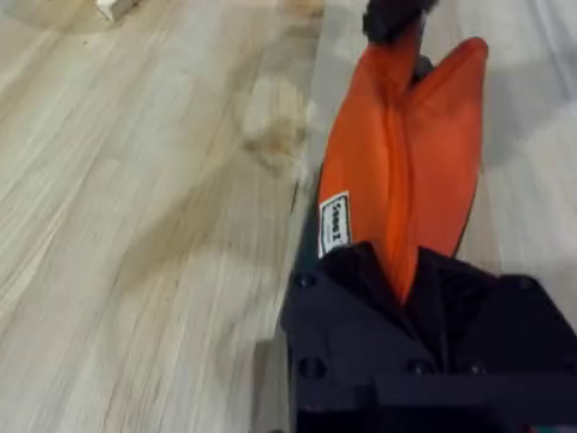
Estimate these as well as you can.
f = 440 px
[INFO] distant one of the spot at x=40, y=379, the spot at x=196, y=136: spot at x=196, y=136
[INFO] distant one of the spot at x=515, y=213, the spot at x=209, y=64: spot at x=209, y=64
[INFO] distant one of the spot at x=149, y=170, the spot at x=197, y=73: spot at x=197, y=73
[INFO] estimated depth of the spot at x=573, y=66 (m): 0.418
